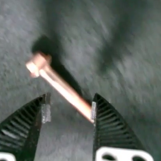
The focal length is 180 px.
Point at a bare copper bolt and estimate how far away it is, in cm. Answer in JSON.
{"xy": [56, 87], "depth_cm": 14.1}
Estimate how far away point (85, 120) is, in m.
0.153
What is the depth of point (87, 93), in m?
0.141
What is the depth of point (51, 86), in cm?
14.3
